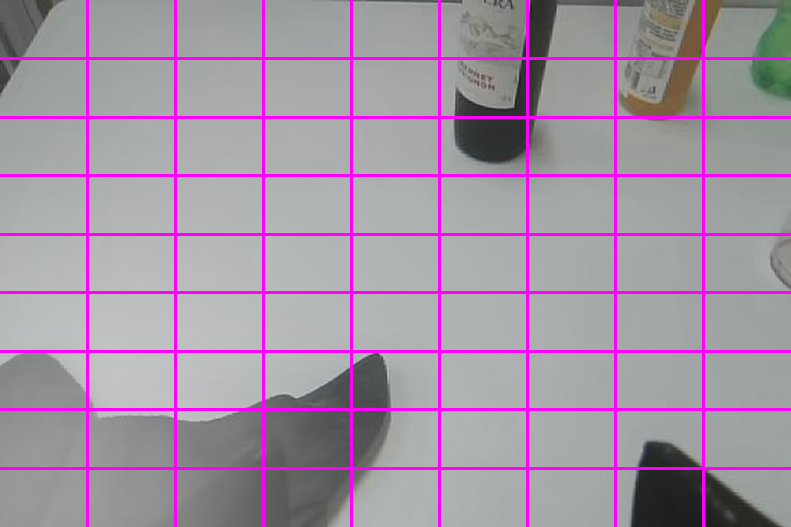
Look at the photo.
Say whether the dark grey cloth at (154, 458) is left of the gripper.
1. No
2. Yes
2
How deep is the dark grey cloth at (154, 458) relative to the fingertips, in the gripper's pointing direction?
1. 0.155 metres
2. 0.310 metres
1
